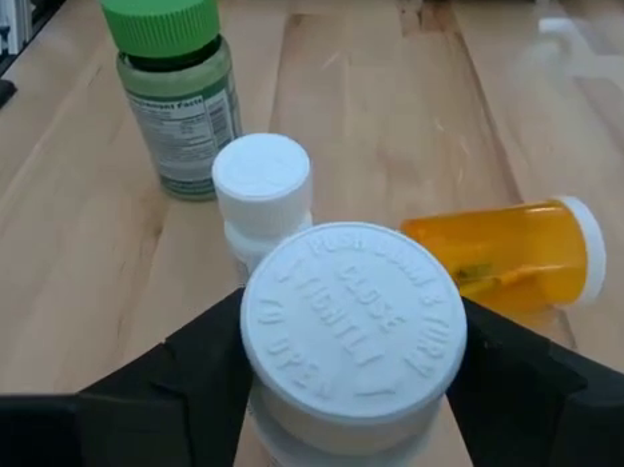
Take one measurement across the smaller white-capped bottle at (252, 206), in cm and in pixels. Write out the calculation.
Physical size ≈ 3.2 cm
Edge pixels: (221, 213), (311, 194)
Apparent size = √((311 - 221)² + (213 - 194)²) = 92 px
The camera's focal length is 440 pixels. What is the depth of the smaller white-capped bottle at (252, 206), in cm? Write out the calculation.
Distance = focal length × physical size / apparent size = 440 × 3.2 / 92 = 15.3 cm
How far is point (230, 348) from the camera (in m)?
0.077
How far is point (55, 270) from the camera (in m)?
0.200
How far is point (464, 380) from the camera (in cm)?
8.6
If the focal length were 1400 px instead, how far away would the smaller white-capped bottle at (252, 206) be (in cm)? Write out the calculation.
Distance = focal length × physical size / apparent size = 1400 × 3.2 / 92 = 48.7 cm
